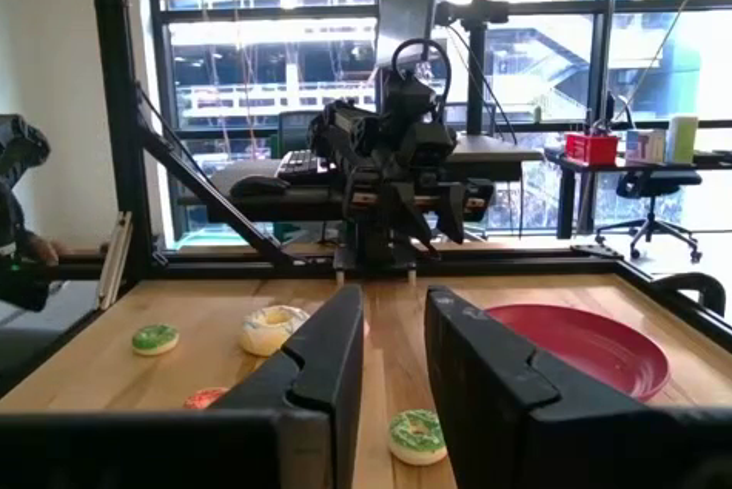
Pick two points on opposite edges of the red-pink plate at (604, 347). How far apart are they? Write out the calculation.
Physical span ≈ 17.7 cm
Edges: (517, 305), (668, 380)
Span in the image = √((668 − 517)² + (380 − 305)²) = 169 px
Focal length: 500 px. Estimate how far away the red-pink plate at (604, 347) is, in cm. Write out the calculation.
Distance from the camera = focal length × physical span / span in the image = 500 × 17.7 / 169 = 52.4 cm
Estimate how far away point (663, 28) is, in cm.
310.3
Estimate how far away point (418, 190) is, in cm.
59.5
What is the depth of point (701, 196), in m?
3.22
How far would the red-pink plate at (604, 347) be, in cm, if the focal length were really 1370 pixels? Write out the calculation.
Distance from the camera = focal length × physical span / span in the image = 1370 × 17.7 / 169 = 143.5 cm
